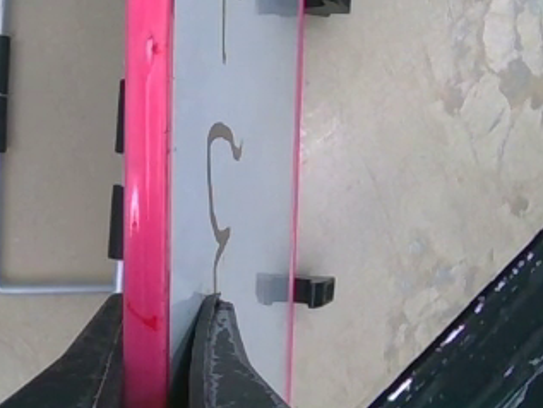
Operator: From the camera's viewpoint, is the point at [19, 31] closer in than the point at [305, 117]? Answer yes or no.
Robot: Yes
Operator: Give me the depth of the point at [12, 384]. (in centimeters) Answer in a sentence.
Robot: The depth is 34.8 cm.
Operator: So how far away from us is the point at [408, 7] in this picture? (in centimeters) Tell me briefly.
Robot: Roughly 41.4 cm.
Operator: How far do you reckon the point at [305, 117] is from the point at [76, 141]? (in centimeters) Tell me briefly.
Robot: Around 12.3 cm, point to point.
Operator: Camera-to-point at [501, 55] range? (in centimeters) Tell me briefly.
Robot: Roughly 44.3 cm from the viewpoint.
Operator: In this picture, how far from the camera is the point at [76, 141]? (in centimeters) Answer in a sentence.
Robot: It's roughly 34.7 cm from the lens.
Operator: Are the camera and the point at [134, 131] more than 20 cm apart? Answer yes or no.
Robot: No
